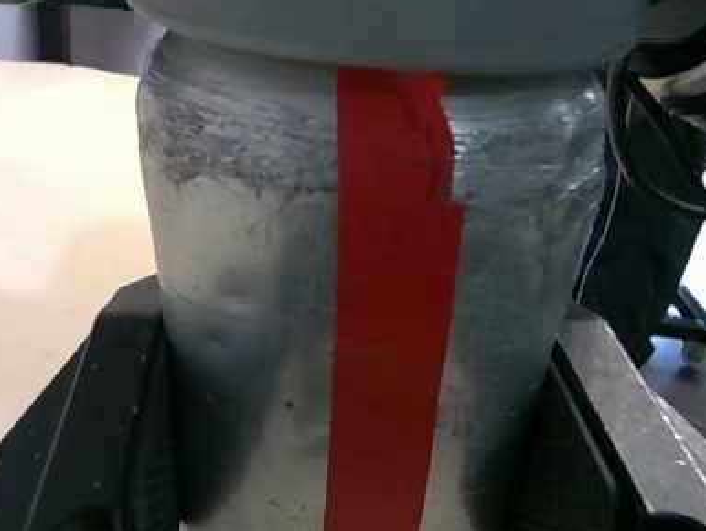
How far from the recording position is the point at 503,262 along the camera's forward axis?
62 millimetres

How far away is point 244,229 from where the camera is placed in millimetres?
61

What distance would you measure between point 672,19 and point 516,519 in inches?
2.18

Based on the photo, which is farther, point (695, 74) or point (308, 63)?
point (695, 74)

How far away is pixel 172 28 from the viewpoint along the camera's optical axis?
0.061 meters

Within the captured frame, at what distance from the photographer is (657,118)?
29.1 cm

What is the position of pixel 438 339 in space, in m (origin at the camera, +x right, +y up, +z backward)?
(0.007, -0.006, -0.063)

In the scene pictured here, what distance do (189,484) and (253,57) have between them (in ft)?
0.155

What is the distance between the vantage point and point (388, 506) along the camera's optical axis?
7.1 cm

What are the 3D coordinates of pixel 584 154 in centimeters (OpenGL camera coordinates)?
(2.0, 1.0, -6.4)

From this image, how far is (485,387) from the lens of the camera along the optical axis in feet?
0.221

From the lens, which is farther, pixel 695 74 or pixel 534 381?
pixel 695 74

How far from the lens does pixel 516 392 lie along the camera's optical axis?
70 millimetres

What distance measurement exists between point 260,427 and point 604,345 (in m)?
0.036

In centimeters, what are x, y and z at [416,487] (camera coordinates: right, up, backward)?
(0.6, -2.1, -7.1)

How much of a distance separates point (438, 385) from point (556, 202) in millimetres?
19

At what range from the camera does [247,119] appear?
2.31 inches

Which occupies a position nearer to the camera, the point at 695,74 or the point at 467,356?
the point at 467,356

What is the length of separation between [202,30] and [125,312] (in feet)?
0.107

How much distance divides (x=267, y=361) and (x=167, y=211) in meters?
0.017

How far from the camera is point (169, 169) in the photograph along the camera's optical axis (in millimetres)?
63
